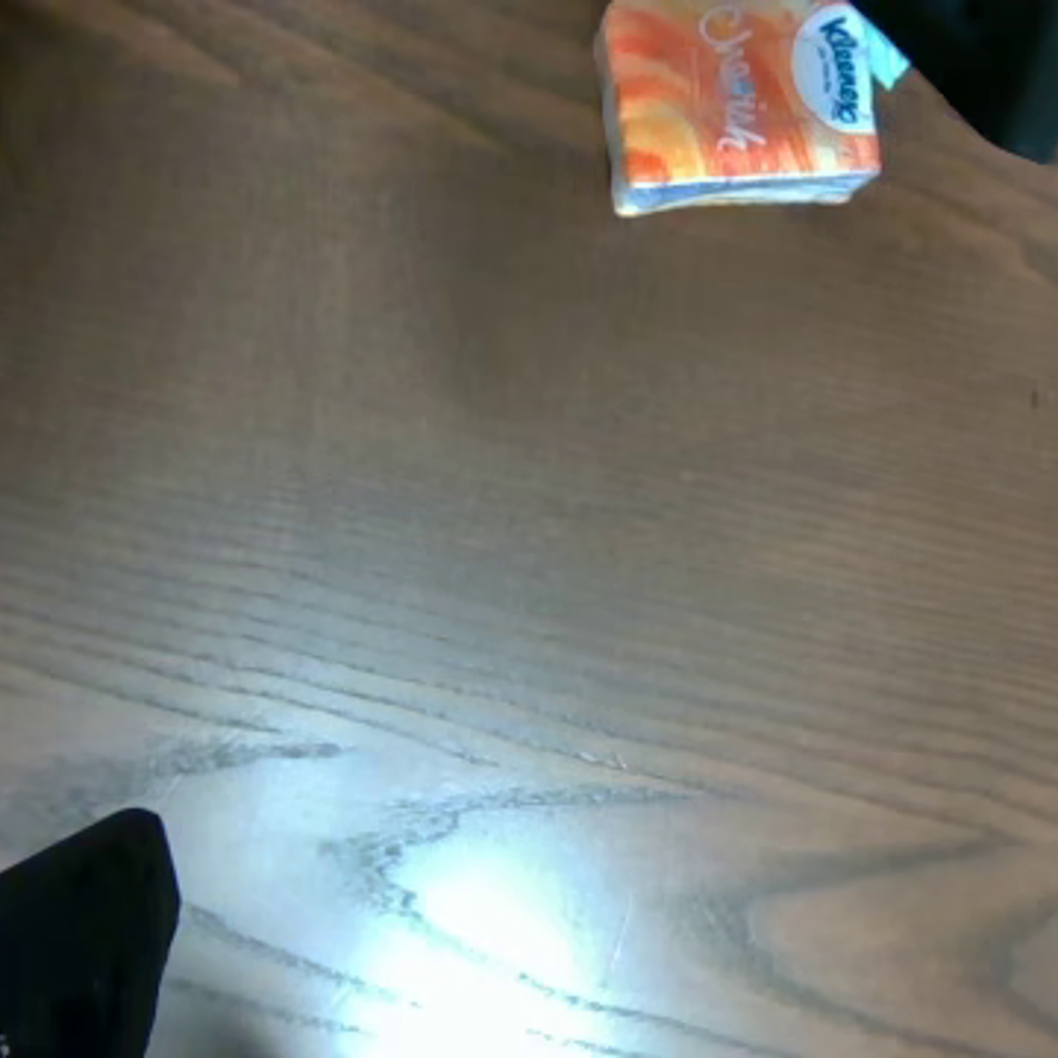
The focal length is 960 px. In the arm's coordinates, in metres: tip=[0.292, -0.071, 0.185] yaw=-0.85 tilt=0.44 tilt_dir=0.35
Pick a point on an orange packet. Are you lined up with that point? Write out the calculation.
Orange packet: at (736, 77)
Where the gripper would land: (506, 609)
Gap right in the picture ≈ 0.056 m
Gap up in the picture ≈ 0.145 m
Picture right, in the arm's axes = (cos(yaw), sin(yaw)) = (cos(-0.85), sin(-0.85)) = (0.660, -0.751)
Picture up, in the arm's axes = (-sin(yaw), cos(yaw)) = (0.751, 0.660)
Move = gap right × picture right + gap up × picture up = 0.056 × (0.660, -0.751) + 0.145 × (0.751, 0.660) = (0.146, 0.054) m
Target = tip + move = (0.292, -0.071) + (0.146, 0.054) = (0.438, -0.017) m
Distance to move = √(0.146² + 0.054²) = 0.156 m
Lined up (within 0.02 m)? 0.156 ≥ 0.02, so no
